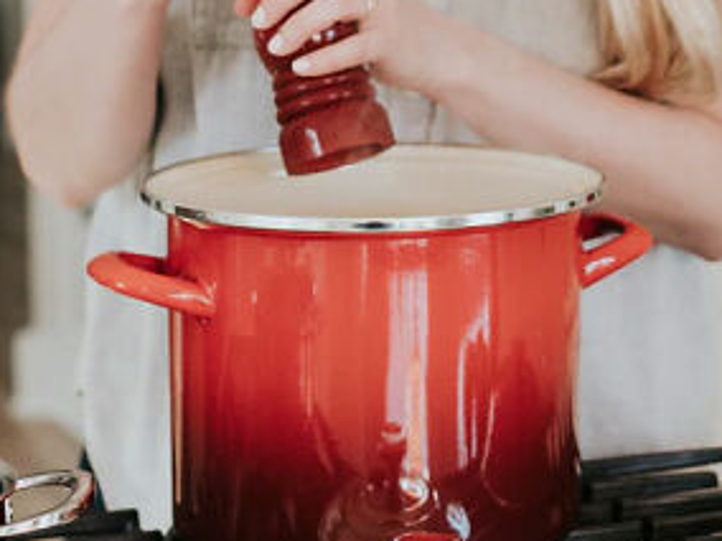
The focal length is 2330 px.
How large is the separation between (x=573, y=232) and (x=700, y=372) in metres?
0.51

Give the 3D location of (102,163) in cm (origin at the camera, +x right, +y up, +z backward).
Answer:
(-15, 6, -139)

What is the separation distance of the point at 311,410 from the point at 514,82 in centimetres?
36

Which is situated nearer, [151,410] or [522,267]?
[522,267]

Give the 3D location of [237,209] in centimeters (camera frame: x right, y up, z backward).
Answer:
(-5, 3, -102)

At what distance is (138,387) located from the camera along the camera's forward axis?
1.50 m

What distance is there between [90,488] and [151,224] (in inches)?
22.9

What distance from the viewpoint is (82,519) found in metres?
1.08

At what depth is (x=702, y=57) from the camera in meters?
1.35

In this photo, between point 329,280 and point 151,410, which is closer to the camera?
point 329,280

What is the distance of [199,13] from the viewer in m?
1.43

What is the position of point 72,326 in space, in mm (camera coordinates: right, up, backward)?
(-582, -113, -4699)

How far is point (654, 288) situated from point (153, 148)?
1.08 feet

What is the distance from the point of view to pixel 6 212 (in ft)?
21.8

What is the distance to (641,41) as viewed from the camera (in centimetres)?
136

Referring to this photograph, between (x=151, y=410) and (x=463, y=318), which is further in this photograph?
(x=151, y=410)

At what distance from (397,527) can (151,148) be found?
0.57 meters

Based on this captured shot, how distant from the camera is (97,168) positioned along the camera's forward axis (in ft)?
4.59

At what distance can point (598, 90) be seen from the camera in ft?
4.31

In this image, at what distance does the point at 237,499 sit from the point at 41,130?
0.45 meters

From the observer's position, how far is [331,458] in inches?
38.0
